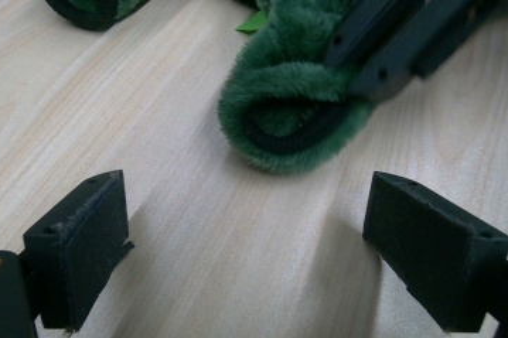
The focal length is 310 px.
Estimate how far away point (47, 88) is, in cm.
13.4
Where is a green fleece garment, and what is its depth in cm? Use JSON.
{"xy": [280, 72], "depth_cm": 9.9}
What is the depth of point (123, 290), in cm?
9.5
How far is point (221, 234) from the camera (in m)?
0.10
